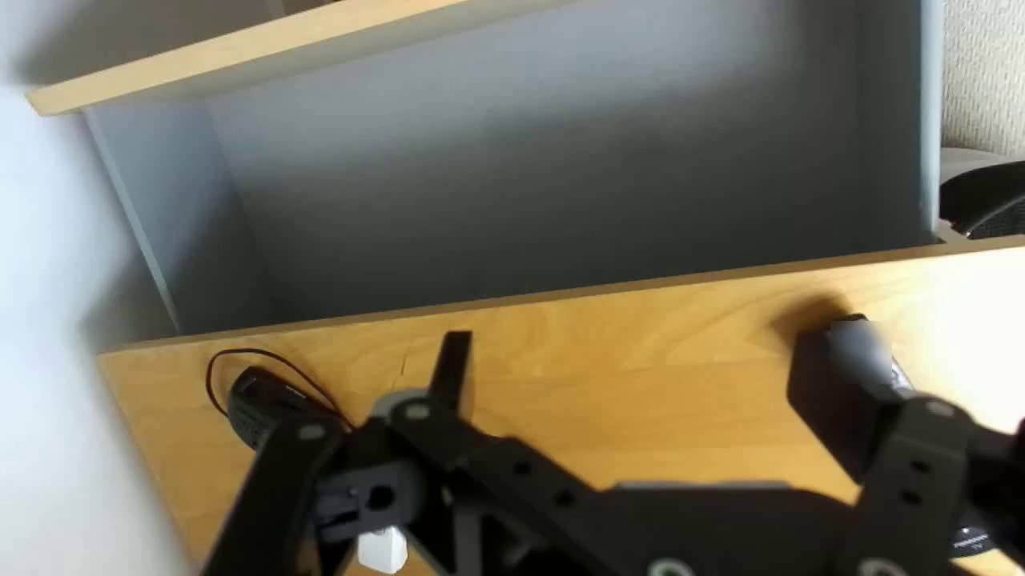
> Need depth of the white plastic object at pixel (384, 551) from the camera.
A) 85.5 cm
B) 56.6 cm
B
